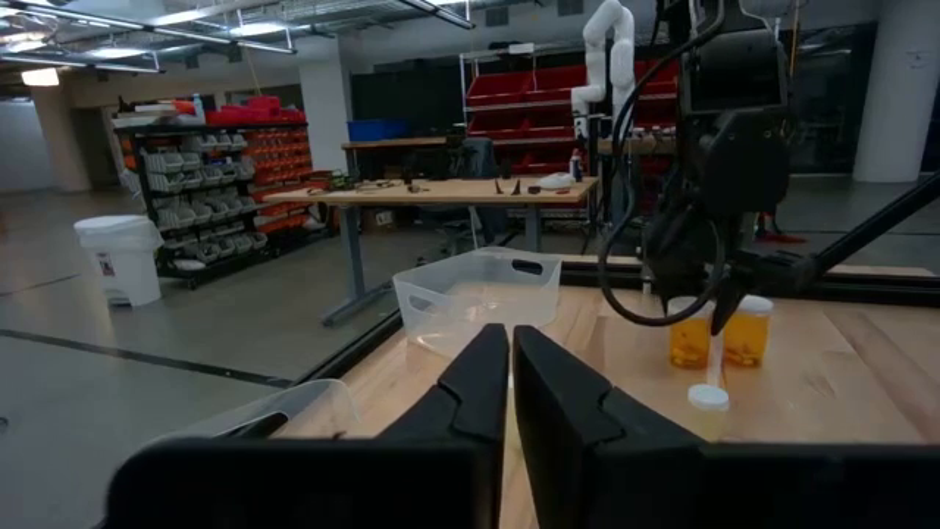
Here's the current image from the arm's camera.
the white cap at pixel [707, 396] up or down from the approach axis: down
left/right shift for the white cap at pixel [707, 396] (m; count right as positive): 0.159
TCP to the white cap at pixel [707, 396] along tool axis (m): 0.196
